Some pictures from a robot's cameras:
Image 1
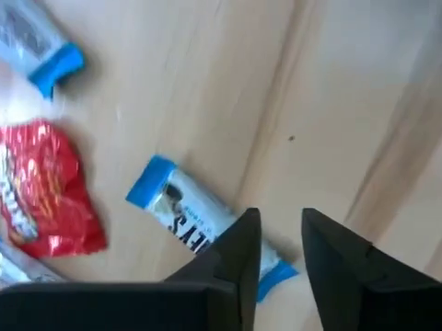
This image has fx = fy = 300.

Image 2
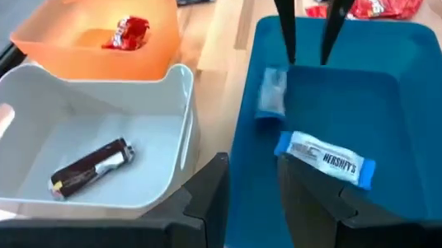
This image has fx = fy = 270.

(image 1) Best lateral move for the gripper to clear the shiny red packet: right.
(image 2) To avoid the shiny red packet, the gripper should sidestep right.
